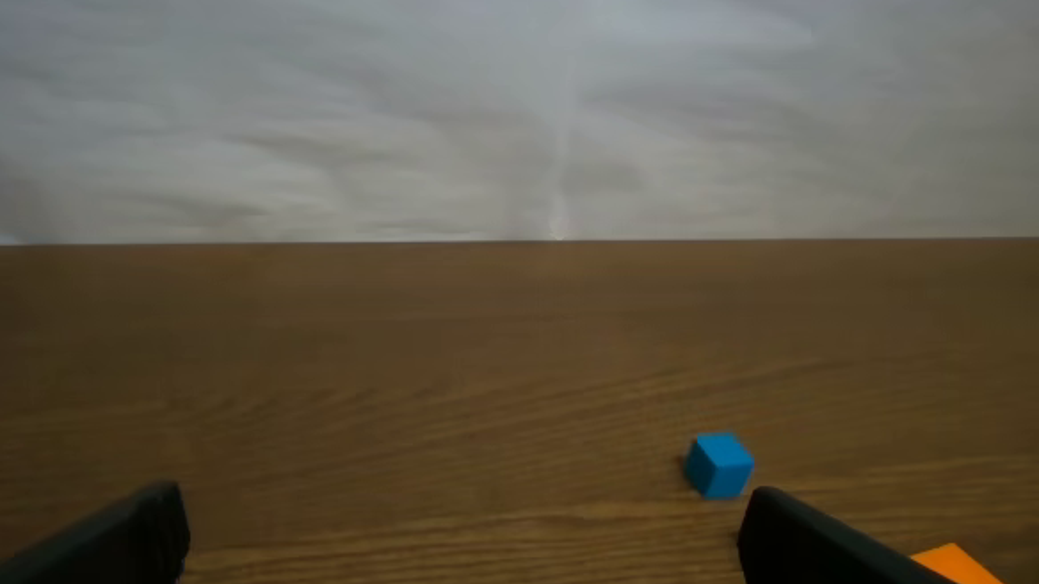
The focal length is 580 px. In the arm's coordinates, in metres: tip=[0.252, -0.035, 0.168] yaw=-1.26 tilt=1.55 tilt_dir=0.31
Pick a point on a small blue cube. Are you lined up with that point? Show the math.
Small blue cube: pixel (721, 462)
Where the gripper would land if lowered straight down: below the image
Gap right in the image ≈ 0.153 m
Gap up in the image ≈ 0.196 m
Image right, in the arm's axes = (cos(yaw), sin(yaw)) = (cos(-1.26), sin(-1.26)) = (0.306, -0.952)
Image up, in the arm's axes = (-sin(yaw), cos(yaw)) = (0.952, 0.306)
Move = gap right × image right + gap up × image up = 0.153 × (0.306, -0.952) + 0.196 × (0.952, 0.306) = (0.233, -0.086) m
Goal = tip + move = (0.252, -0.035) + (0.233, -0.086) = (0.485, -0.121) m
Length of the move = √(0.233² + (-0.086)²) = 0.248 m
Lined up (within 0.02 m)? 0.248 ≥ 0.02, so no
